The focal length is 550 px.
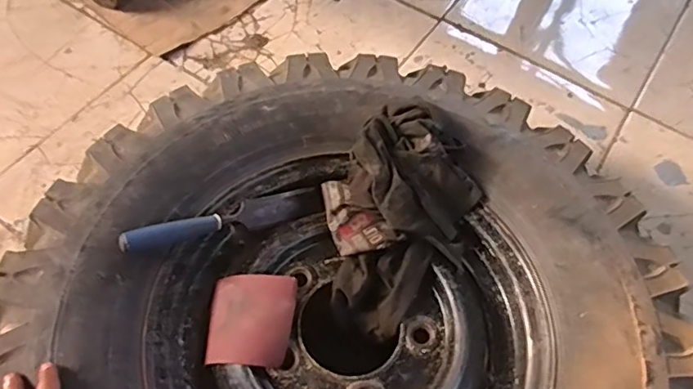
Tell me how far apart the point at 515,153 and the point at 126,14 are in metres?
0.841

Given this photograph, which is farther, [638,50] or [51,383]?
[638,50]

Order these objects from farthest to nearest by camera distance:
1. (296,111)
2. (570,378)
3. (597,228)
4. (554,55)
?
(554,55), (296,111), (597,228), (570,378)

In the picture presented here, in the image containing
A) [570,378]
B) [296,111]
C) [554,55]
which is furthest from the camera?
[554,55]

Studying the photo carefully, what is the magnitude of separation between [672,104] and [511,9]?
0.360m

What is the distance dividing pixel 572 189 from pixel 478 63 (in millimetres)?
471

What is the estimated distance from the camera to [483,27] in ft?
3.705

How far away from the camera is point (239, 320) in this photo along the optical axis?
616 mm

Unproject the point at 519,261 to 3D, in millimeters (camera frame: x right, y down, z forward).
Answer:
(207, 81, 663)

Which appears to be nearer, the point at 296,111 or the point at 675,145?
the point at 296,111

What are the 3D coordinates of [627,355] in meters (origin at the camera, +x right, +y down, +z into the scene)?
(0.288, 0.165, 0.568)

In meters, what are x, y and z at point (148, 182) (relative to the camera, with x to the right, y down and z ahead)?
(-0.236, -0.014, 0.658)

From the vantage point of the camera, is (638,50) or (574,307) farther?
(638,50)

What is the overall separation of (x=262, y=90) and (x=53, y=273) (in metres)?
0.333

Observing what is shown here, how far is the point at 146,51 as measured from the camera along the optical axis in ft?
3.498

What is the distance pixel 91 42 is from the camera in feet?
3.522

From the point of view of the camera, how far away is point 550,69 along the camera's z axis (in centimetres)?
108.1

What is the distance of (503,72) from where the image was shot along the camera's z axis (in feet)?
3.509

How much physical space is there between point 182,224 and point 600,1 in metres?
1.007

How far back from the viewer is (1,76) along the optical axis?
1.010 m

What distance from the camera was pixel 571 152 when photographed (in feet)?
2.360

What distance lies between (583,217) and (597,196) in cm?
4.3

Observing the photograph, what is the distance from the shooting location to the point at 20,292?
59.3 cm
